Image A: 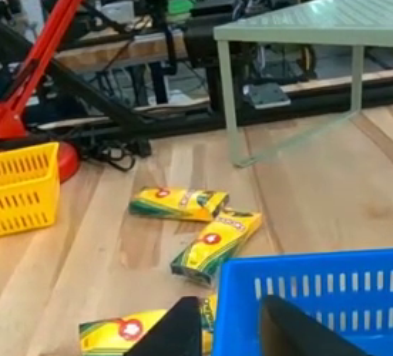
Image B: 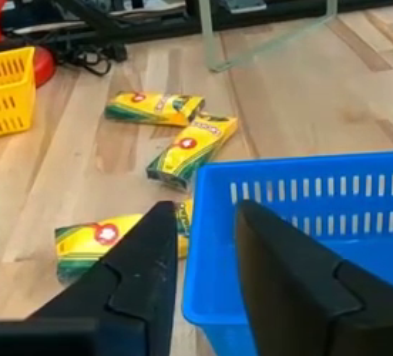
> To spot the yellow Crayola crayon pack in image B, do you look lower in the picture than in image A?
No
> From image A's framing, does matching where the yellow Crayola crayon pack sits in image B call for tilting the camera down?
Yes
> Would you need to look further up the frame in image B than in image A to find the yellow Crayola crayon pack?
Yes
